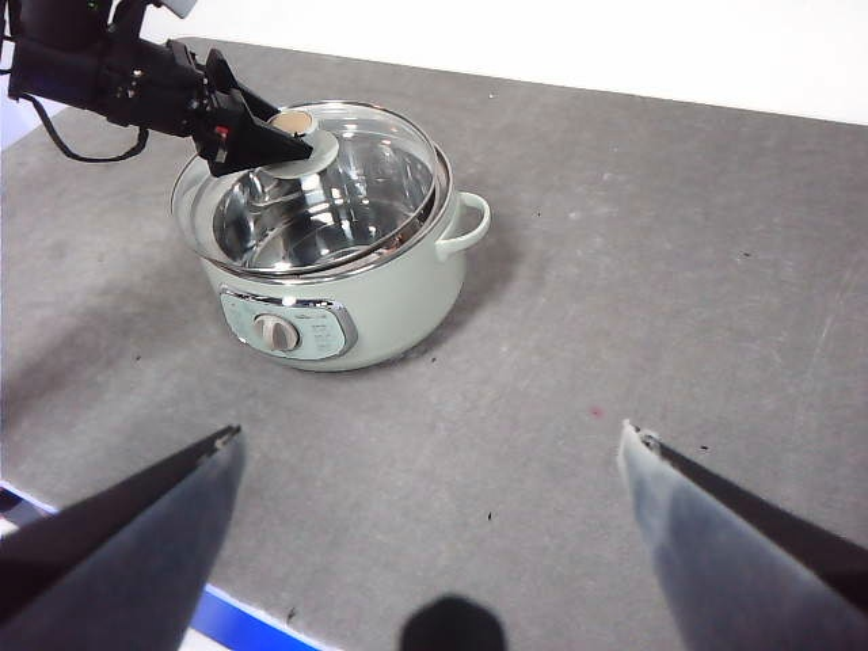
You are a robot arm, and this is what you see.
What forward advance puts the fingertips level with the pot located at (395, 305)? 37.1 cm
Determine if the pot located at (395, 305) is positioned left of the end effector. Yes
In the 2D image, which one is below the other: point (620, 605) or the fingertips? Point (620, 605)
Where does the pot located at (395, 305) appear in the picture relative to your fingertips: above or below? Above
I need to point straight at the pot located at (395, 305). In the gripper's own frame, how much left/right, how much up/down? 4.1 cm left; 10.0 cm down
